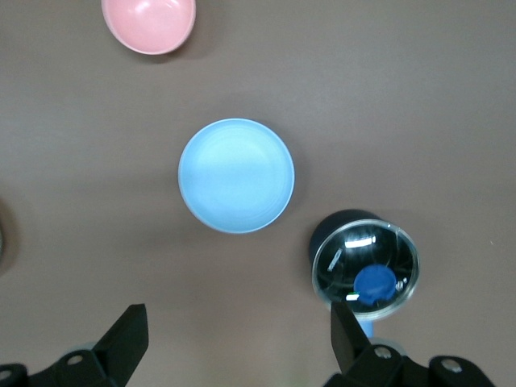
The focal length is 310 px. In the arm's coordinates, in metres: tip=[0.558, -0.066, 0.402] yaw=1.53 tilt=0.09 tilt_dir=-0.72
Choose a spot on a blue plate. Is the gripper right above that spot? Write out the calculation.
Blue plate: pixel (237, 175)
Spot straight below the gripper: (264, 187)
Gap right in the image ≈ -0.047 m
Gap up in the image ≈ 0.021 m
Image right, in the arm's axes = (cos(yaw), sin(yaw)) = (cos(1.53), sin(1.53)) = (0.041, 0.999)
Image up, in the arm's axes = (-sin(yaw), cos(yaw)) = (-0.999, 0.041)
Move = gap right · image right + gap up · image up = -0.047 · (0.041, 0.999) + 0.021 · (-0.999, 0.041) = (-0.023, -0.046) m
Goal = tip + move = (0.558, -0.066) + (-0.023, -0.046) = (0.535, -0.112) m
Distance to move = √((-0.023)² + (-0.046)²) = 0.051 m
Lined up (within 0.02 m)? 0.051 ≥ 0.02, so no
